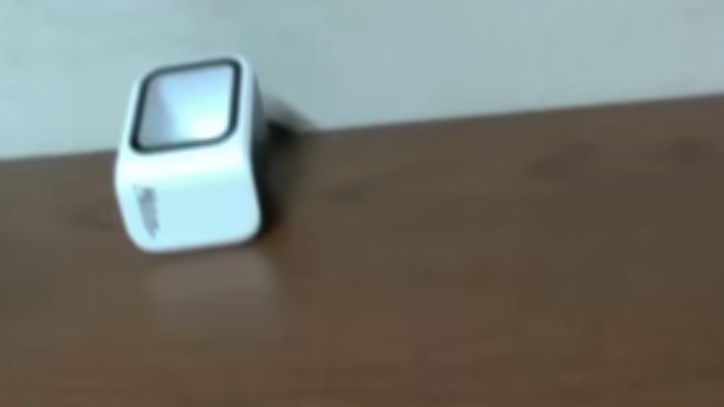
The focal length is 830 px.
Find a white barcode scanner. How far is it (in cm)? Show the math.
Position in the image: (195, 124)
Edges: (118, 154), (259, 154)
Apparent span = 259 - 118 = 141 px
True span ~ 9.1 cm
Distance = focal length * true span / apparent span = 830 * 9.1 / 141 = 53.6 cm
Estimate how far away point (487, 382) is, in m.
0.394
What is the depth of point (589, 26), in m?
0.595
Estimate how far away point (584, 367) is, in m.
0.392
